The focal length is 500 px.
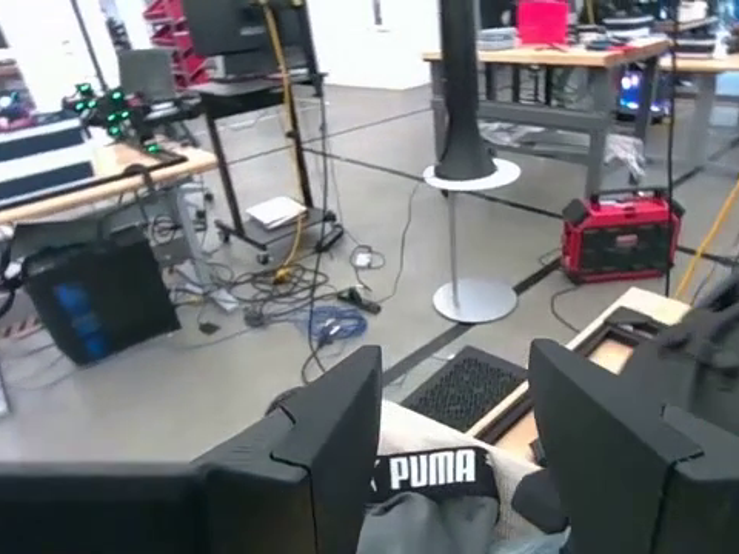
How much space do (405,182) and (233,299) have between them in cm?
192.1

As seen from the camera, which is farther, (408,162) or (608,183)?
(408,162)

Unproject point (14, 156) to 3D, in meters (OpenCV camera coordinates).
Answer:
(-1.328, -0.455, 1.996)

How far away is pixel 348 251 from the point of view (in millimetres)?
3148

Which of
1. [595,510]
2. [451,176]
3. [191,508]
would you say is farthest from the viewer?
[451,176]

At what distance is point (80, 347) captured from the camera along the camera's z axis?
2.385 meters

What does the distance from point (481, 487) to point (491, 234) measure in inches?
111.30

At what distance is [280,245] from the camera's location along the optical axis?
10.420 feet

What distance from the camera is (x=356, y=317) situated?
8.132 feet

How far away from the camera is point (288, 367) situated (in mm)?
2216

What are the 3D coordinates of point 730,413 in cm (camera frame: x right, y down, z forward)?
(18.4, 6.9, 23.5)

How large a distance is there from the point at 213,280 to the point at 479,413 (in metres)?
2.172

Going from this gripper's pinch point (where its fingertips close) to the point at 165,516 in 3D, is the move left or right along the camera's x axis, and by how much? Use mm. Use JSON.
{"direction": "left", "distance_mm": 34}

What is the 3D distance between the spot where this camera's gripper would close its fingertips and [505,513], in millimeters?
338

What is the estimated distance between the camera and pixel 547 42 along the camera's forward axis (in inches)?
112.50

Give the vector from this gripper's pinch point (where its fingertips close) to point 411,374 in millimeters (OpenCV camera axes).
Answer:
(158, 382, 1935)

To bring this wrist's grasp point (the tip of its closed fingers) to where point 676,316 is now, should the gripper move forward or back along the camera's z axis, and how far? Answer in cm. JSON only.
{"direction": "forward", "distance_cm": 73.9}

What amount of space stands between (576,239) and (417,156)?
2549 mm

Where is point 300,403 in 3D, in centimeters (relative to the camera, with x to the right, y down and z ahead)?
(-1.0, 1.9, 7.6)

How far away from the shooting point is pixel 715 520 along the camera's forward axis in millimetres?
48

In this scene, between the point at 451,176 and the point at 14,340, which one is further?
the point at 14,340

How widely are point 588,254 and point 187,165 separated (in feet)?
6.162

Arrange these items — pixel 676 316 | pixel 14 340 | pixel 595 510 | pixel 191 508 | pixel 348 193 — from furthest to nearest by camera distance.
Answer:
1. pixel 348 193
2. pixel 14 340
3. pixel 676 316
4. pixel 595 510
5. pixel 191 508

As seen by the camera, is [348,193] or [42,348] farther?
[348,193]

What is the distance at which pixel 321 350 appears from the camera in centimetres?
229.8

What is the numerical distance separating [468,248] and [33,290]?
7.049 ft

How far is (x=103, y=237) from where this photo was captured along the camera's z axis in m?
2.414
